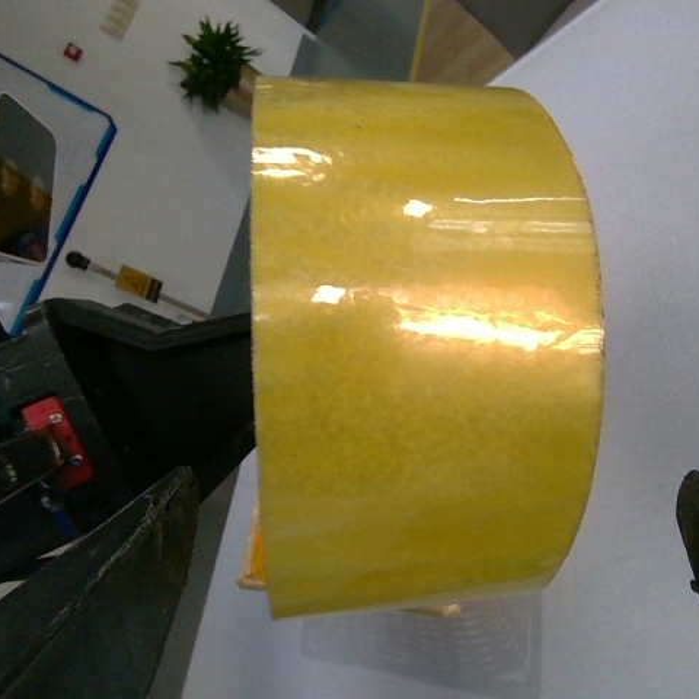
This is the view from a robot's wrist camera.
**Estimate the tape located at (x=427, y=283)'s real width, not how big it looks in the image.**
4.7 centimeters

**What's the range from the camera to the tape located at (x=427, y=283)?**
7.8 centimeters

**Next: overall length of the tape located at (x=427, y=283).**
8.5 centimeters

